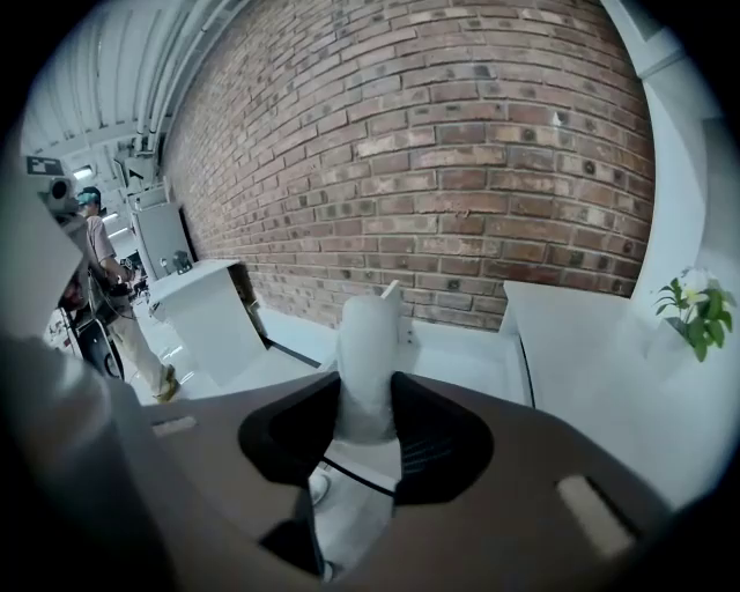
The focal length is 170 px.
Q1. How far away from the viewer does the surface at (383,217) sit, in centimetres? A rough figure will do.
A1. About 51 centimetres

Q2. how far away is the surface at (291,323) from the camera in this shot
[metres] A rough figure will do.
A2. About 1.04 metres

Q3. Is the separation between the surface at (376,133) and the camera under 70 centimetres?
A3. Yep

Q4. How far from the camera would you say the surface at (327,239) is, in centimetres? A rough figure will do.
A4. About 64 centimetres

